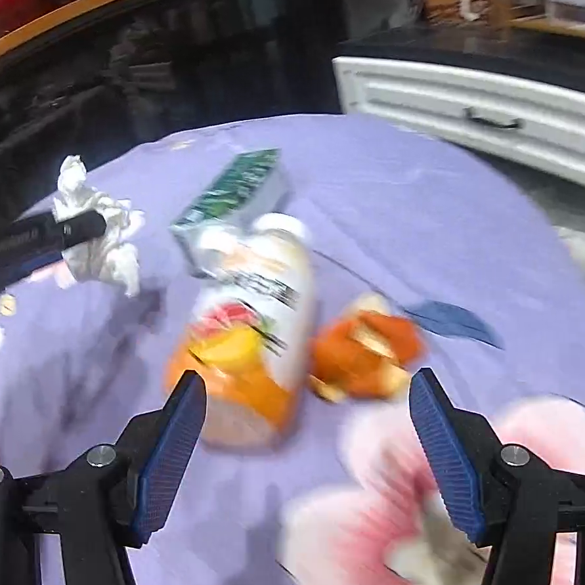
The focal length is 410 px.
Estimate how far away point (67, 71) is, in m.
1.280
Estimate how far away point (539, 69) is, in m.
0.489
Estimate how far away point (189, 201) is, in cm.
40.8
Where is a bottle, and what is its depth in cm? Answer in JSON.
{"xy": [246, 339], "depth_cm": 17.1}
